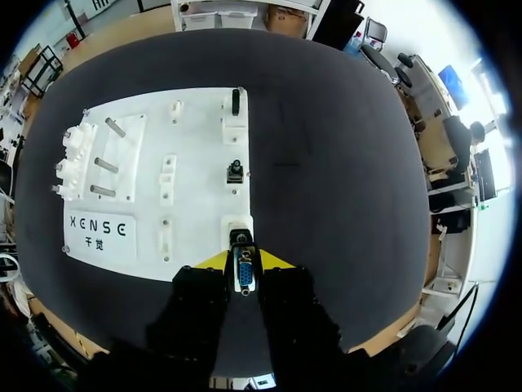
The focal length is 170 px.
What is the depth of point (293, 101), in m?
0.233
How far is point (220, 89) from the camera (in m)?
0.211
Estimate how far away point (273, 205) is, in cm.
20.2
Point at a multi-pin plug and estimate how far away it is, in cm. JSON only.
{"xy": [244, 276], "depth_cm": 9.3}
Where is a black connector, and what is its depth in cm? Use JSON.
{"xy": [236, 171], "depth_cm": 17.0}
